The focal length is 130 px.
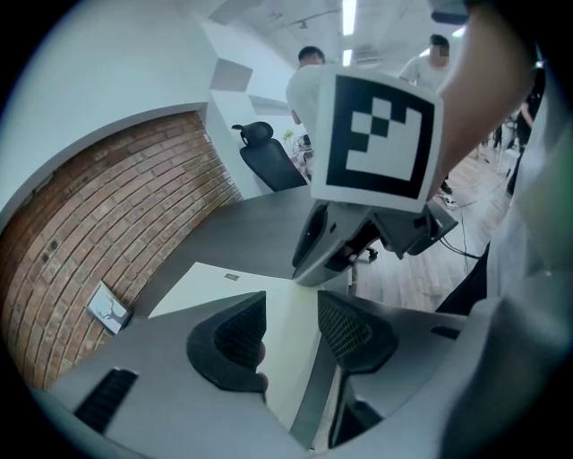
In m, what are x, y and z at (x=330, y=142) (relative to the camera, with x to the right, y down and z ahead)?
(0.023, -0.048, 0.067)

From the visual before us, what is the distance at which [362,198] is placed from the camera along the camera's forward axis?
78 mm

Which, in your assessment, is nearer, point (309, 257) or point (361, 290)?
point (309, 257)

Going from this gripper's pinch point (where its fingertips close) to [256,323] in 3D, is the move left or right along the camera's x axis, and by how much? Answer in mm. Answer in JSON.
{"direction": "left", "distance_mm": 26}

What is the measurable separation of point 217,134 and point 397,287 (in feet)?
5.000

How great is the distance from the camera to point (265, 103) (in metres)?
1.206

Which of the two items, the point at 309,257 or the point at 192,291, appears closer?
the point at 309,257

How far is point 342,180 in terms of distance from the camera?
0.248ft

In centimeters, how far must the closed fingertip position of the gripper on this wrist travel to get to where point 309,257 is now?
4.1

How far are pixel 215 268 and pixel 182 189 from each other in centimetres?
66.3

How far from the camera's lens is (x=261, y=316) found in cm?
6.9

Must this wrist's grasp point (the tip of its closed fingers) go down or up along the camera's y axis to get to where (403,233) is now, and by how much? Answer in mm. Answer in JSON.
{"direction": "up", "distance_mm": 49}

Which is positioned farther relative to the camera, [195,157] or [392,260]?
[392,260]

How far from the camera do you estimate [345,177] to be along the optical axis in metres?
0.074

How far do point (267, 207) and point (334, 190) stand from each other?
463mm

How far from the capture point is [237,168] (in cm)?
87.9

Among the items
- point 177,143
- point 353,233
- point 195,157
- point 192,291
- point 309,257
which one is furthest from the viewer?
point 195,157

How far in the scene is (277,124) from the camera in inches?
60.81

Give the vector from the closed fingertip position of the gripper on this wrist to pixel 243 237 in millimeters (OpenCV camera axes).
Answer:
(-153, -25, 306)

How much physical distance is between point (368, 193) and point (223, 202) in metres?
0.973

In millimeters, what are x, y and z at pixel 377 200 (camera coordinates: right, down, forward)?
(56, -18, 76)

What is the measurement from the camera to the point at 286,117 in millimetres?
1746

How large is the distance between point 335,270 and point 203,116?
115.2 centimetres

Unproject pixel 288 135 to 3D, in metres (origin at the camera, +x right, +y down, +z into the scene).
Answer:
(-0.009, -1.303, 1.682)

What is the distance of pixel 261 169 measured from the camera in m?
0.678

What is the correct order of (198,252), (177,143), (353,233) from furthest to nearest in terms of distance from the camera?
(177,143) → (198,252) → (353,233)

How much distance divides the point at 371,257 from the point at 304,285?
0.897m
